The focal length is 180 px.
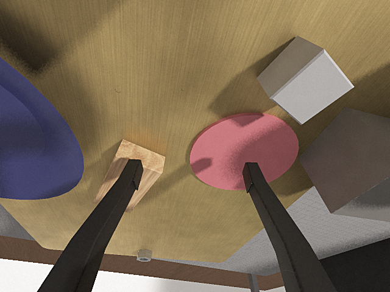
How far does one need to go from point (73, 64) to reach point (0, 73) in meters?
0.039

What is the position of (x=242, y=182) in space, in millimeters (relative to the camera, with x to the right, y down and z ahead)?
(51, 38, 188)

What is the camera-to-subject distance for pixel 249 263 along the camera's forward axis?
0.401m

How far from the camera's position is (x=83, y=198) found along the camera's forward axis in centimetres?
22.0

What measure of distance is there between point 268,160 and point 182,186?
9.5cm

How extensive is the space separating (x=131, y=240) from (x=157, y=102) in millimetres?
283

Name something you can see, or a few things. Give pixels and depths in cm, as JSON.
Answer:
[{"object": "coaster", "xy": [241, 146], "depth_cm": 15.3}, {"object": "nut", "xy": [145, 255], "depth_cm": 33.2}, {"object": "block", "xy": [118, 164], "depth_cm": 14.5}]

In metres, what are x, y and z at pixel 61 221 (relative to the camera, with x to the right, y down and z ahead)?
(-0.196, 0.111, 0.262)

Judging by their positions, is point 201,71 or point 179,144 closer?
point 201,71

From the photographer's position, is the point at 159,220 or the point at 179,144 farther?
the point at 159,220

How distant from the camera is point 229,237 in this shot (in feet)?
0.981

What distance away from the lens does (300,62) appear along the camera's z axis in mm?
89

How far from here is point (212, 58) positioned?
11.0 cm

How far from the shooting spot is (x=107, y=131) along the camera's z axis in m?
0.149

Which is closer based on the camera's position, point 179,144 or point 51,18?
point 51,18

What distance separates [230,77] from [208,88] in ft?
0.052

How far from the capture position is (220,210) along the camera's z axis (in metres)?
0.238

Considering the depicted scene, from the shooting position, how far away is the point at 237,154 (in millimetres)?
161
